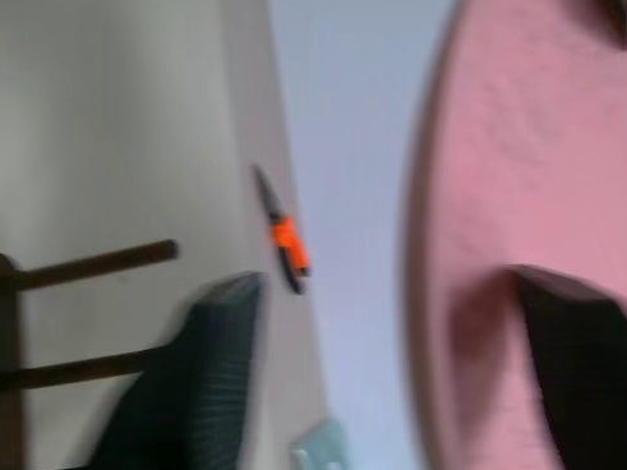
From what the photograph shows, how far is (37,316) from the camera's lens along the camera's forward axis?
0.759 feet

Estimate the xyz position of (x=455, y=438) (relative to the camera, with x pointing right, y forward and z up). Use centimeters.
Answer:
(2.3, 7.8, -3.2)

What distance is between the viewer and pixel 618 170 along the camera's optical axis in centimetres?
12.4

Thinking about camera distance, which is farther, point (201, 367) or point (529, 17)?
point (529, 17)

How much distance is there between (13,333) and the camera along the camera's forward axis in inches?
8.04

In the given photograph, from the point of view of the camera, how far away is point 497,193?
100 mm

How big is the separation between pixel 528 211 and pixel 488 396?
1.57 inches

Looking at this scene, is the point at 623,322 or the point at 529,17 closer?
the point at 623,322

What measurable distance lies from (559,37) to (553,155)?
28 millimetres

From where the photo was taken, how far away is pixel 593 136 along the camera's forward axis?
0.395ft

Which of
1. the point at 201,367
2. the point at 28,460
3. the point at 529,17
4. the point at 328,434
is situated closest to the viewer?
the point at 201,367

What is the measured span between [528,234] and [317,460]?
484 mm

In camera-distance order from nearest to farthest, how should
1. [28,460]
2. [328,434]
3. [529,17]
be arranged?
[529,17] < [28,460] < [328,434]

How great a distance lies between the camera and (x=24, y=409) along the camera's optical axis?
201mm

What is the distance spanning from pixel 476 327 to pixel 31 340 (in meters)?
0.21

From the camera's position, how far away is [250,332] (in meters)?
0.09

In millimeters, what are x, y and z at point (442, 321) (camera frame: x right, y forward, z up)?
(20, 77, -13)

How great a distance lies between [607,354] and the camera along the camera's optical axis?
68 millimetres

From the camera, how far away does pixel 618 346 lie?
69 millimetres

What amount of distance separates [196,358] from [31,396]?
0.19m

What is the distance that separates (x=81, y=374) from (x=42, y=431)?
0.06 metres

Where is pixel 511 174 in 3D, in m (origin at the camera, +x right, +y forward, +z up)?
(0.041, 0.104, 0.013)

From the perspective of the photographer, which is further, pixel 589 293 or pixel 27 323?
pixel 27 323
